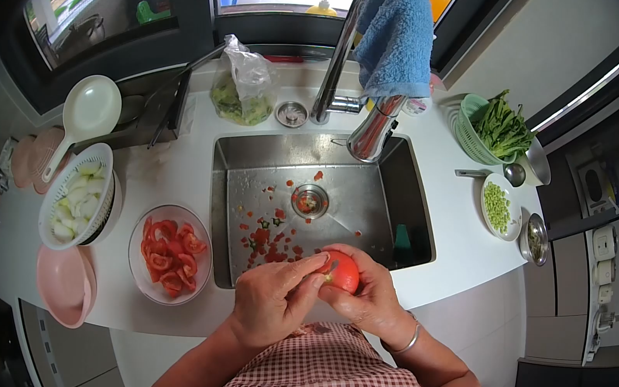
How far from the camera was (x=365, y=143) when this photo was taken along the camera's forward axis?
0.30m

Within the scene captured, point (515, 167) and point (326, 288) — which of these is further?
point (515, 167)

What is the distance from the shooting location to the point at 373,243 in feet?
2.56

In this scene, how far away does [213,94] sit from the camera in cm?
58.6

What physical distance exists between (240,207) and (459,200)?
69.8 cm

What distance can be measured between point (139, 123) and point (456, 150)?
3.323ft

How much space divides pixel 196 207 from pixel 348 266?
0.38m

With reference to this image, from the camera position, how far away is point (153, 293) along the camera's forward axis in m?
0.41

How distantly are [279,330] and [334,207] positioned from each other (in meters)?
0.59

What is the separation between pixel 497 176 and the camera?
633mm

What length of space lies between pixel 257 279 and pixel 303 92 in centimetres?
56.5

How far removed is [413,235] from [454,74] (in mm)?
559

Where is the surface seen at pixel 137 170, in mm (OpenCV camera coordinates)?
(-488, -73, 541)

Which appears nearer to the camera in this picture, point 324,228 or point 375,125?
point 375,125

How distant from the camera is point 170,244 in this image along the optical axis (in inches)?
17.15

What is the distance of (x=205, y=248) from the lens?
1.485 feet

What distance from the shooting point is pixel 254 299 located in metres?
0.25

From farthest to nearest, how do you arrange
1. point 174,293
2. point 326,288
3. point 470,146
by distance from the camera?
point 470,146 > point 174,293 > point 326,288

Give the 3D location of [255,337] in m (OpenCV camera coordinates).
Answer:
(-0.067, 0.168, 0.238)

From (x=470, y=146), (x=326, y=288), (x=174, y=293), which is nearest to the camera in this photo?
(x=326, y=288)

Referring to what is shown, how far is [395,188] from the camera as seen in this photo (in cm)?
78.7

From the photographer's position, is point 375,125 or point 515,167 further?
point 515,167

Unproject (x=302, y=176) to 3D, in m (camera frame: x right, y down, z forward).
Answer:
(-0.024, -0.060, 0.830)
